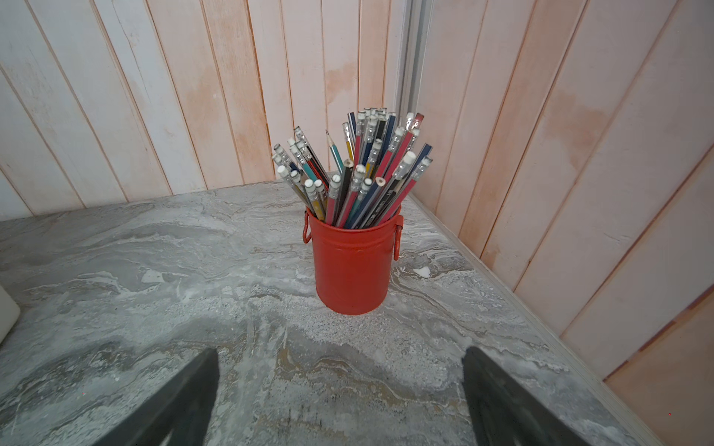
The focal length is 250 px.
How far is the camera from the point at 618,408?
27.2 cm

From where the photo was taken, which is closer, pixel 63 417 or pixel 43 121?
pixel 63 417

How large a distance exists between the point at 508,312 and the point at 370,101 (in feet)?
1.394

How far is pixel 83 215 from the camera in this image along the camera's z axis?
0.411 meters

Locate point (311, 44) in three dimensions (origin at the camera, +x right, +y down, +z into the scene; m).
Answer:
(-0.083, -0.295, 0.431)

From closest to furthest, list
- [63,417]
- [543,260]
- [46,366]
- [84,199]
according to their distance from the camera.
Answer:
[63,417]
[46,366]
[543,260]
[84,199]

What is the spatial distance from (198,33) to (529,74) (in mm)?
471

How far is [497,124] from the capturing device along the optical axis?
362mm

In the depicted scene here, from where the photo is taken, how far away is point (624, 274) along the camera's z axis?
0.264 meters

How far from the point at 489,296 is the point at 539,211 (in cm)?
11.9

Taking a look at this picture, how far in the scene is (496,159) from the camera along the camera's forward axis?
37.4cm

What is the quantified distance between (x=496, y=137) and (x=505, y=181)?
2.37 inches

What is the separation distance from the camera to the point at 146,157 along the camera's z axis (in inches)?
16.79

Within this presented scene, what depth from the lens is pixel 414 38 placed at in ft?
1.472

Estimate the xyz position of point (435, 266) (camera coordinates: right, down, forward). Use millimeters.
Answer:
(104, 55, 347)

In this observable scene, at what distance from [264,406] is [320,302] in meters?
0.108

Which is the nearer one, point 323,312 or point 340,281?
point 340,281

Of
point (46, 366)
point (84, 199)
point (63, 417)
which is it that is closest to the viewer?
point (63, 417)

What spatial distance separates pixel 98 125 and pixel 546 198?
0.671 metres

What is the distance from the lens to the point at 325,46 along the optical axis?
441 mm

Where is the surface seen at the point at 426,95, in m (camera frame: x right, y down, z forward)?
(0.129, -0.226, 0.481)

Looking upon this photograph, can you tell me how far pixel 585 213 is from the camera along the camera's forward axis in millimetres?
285

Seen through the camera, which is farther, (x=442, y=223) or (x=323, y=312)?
(x=442, y=223)
